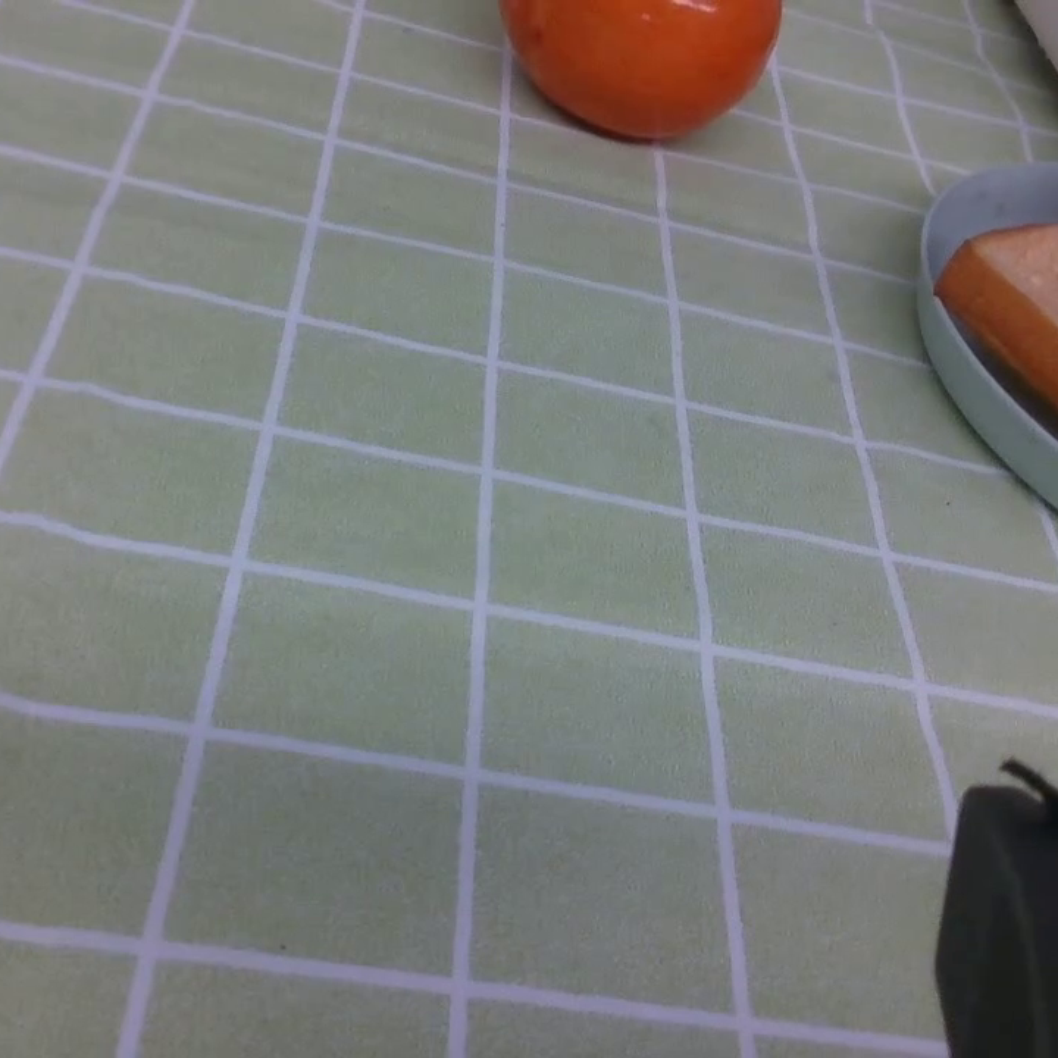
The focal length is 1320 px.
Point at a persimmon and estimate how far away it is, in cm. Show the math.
Position in the image: (641, 63)
Opposite edges: (525, 70), (761, 70)
Apparent span = 761 − 525 = 236 px
Real span ≈ 6.8 cm
Distance from the camera = focal length × real span / apparent span = 1320 × 6.8 / 236 = 38.0 cm
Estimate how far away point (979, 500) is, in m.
0.327
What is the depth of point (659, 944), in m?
0.219
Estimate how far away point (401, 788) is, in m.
0.225
